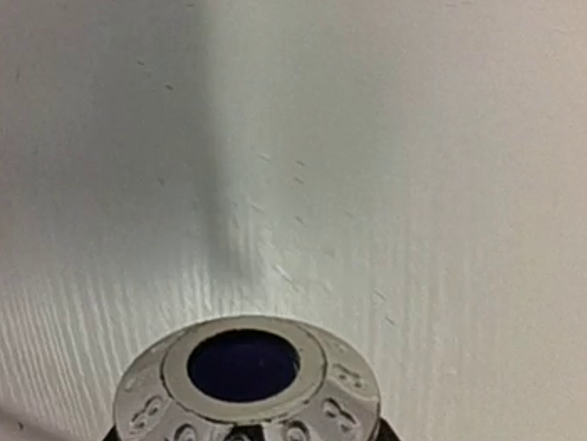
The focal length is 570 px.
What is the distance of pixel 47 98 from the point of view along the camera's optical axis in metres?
0.190

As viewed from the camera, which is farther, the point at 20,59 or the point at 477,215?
the point at 477,215

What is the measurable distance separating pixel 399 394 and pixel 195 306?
0.104 meters

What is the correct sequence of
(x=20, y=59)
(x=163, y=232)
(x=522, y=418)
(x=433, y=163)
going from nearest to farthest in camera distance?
(x=20, y=59) → (x=163, y=232) → (x=433, y=163) → (x=522, y=418)

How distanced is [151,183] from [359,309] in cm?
10.0

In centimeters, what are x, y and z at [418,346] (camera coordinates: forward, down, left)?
(25.0, 5.7, -5.6)

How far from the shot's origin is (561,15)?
0.767 feet

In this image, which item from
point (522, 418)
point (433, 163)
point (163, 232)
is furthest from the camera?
point (522, 418)

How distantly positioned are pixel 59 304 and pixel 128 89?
0.087 metres

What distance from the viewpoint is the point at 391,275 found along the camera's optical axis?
0.238 meters

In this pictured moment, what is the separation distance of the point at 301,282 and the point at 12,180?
11.8 cm

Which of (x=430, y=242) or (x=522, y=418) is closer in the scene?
(x=430, y=242)

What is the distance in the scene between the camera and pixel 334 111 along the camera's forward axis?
21.7cm

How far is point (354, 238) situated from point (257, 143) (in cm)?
5.6

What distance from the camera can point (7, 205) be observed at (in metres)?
0.194

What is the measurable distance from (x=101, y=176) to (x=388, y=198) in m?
0.113

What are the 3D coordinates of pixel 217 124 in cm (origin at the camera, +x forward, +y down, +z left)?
(20.7, -3.5, 2.8)

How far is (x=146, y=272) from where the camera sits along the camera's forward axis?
0.212 metres

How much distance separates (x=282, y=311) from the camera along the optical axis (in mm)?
229

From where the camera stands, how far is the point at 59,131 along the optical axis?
0.634ft

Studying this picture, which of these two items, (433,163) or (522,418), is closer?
(433,163)

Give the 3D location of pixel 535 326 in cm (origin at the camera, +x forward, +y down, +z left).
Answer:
(26.6, 5.5, -12.0)

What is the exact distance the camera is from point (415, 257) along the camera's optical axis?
23.9cm
